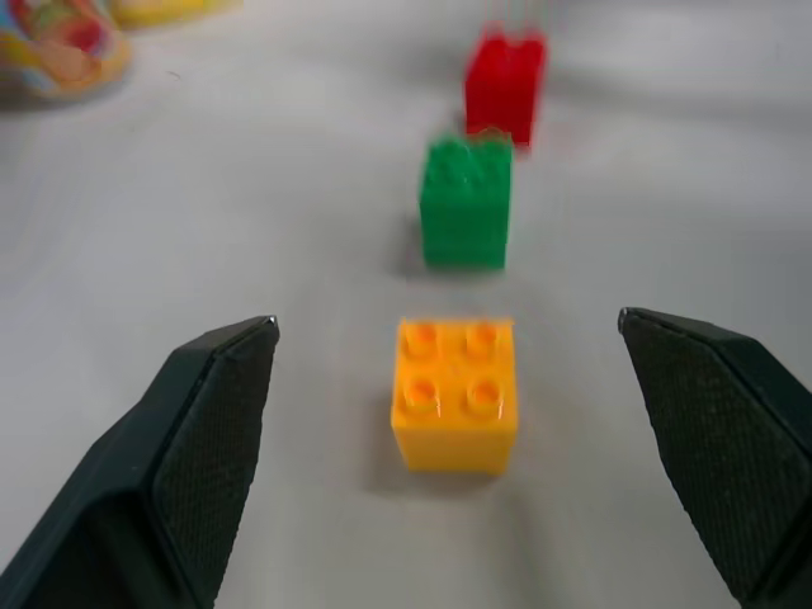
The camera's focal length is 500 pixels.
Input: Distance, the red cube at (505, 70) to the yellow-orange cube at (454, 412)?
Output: Approx. 14.9 cm
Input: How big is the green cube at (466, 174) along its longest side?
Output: Approx. 4.4 cm
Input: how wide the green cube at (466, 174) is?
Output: Approx. 2.9 cm
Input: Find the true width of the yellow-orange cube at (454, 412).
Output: Approx. 3.0 cm
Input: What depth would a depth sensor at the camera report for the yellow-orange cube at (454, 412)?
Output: Approx. 12.1 cm
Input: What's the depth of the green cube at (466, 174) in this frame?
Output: Approx. 16.7 cm
